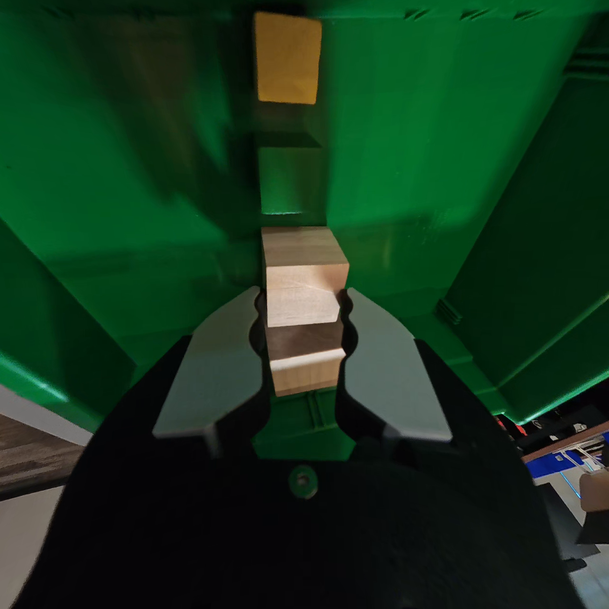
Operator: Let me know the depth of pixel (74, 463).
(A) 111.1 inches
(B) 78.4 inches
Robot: (B)
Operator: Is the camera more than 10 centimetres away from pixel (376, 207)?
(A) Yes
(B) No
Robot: (A)
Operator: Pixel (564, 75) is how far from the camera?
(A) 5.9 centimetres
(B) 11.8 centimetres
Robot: (B)
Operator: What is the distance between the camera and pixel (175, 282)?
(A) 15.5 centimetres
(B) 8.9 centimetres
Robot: (A)
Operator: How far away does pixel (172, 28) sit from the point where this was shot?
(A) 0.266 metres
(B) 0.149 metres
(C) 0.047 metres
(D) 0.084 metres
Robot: (D)
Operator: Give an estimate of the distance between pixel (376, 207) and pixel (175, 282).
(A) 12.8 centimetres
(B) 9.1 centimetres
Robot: (A)
